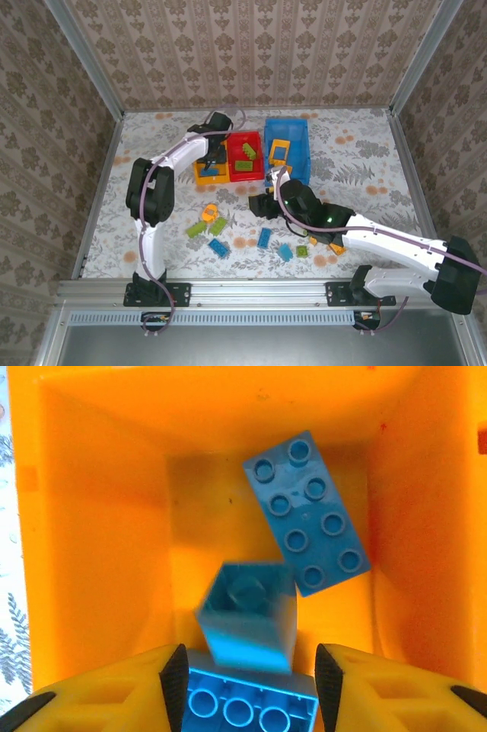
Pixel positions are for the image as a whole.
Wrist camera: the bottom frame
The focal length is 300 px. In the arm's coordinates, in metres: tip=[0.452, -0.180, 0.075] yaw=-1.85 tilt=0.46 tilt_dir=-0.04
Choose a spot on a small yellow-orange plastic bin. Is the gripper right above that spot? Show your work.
Small yellow-orange plastic bin: pixel (99, 541)
Going straight down, the gripper lands at: (253, 652)
Gap right in the picture ≈ -0.048 m
Gap up in the picture ≈ 0.037 m
Picture right, in the arm's axes = (cos(yaw), sin(yaw)) = (cos(-1.85), sin(-1.85)) = (-0.276, -0.961)
Picture up, in the arm's axes = (-sin(yaw), cos(yaw)) = (0.961, -0.276)
Move = gap right * picture right + gap up * picture up = -0.048 * (-0.276, -0.961) + 0.037 * (0.961, -0.276) = (0.049, 0.036) m
Target = tip + move = (0.452, -0.180) + (0.049, 0.036) = (0.501, -0.144) m
Length of the move = sqrt(0.049^2 + 0.036^2) = 0.061 m
Lined up (within 0.02 m)? 0.061 >= 0.02, so no
